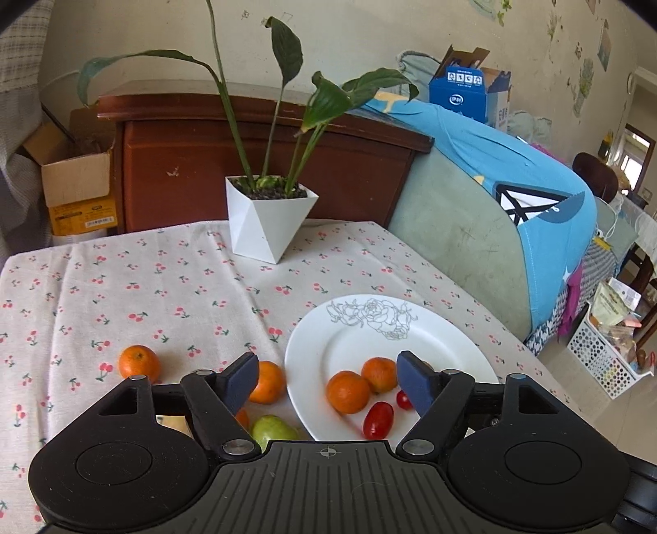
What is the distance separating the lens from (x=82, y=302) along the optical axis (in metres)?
0.217

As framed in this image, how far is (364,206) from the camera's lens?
0.499 metres

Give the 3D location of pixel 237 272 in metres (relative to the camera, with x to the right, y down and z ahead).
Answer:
(-0.100, -0.013, 0.322)

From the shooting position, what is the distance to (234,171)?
0.350 m

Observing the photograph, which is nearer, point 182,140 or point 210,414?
point 210,414

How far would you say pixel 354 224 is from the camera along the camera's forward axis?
49.4cm

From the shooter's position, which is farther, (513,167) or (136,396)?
(513,167)

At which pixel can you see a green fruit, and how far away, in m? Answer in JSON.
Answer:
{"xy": [273, 429], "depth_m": 0.171}

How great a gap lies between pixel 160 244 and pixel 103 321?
136 mm

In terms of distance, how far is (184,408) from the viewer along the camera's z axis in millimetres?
84

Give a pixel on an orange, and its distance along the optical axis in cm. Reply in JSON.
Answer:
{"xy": [269, 382], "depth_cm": 19.8}

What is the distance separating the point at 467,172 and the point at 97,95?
76.4 cm

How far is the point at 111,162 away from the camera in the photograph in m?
0.353

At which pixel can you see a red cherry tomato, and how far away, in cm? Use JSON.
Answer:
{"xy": [377, 419], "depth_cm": 19.4}

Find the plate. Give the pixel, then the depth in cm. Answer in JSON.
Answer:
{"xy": [443, 345], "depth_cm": 29.4}

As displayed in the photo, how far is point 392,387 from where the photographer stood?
22.2cm

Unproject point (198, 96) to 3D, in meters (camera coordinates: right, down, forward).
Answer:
(-0.136, -0.194, 0.253)

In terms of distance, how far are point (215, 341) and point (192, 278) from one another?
0.089 m

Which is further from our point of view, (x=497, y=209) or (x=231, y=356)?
(x=497, y=209)

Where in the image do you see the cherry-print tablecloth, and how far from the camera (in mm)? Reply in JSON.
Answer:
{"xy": [164, 287], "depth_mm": 271}

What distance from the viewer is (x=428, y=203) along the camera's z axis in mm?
490

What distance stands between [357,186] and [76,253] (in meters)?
0.408
